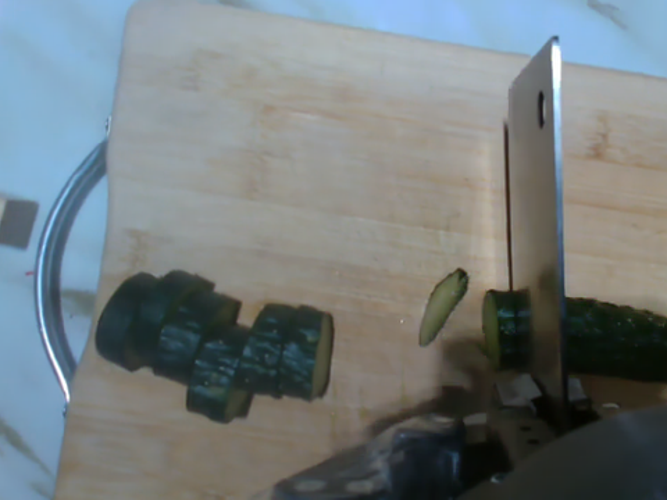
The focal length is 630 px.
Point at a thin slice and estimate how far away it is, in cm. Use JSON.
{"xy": [442, 306], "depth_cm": 26.3}
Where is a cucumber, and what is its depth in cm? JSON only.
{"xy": [630, 340], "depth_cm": 22.5}
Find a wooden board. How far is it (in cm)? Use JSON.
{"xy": [321, 153], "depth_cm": 26.4}
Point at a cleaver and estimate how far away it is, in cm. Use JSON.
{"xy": [532, 209], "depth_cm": 17.7}
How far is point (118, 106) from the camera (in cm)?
26.3
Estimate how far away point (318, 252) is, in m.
0.265
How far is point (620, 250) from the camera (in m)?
0.267
